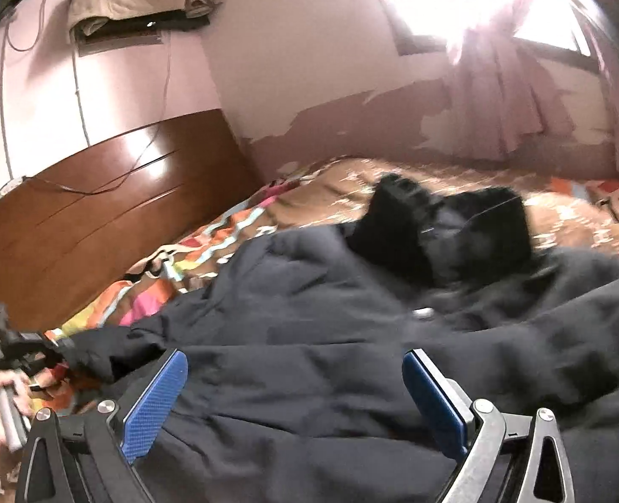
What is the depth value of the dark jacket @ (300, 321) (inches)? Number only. 8.7
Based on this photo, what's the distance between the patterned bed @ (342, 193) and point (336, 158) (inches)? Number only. 12.9
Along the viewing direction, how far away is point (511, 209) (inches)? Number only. 8.4
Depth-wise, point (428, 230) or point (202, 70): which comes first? point (428, 230)
